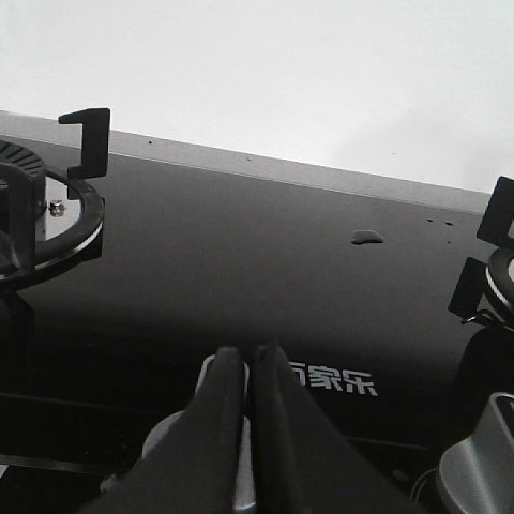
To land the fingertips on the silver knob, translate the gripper 8.1 cm right, 5.3 cm down and 3.2 cm forward.
